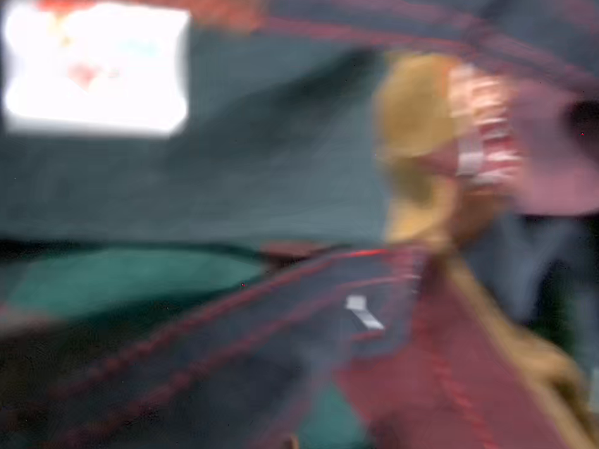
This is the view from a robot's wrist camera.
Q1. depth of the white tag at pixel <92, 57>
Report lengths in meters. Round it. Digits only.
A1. 0.05

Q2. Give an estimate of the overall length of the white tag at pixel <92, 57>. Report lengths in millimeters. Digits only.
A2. 22

